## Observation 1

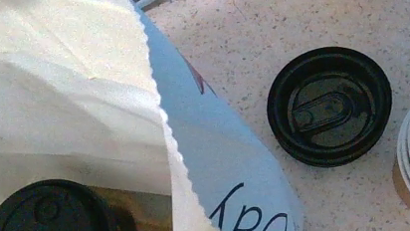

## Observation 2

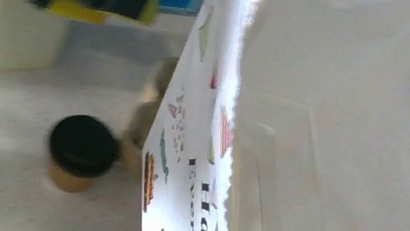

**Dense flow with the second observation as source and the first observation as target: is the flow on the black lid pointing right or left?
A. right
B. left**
A

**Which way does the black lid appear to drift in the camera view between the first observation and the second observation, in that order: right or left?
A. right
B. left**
B

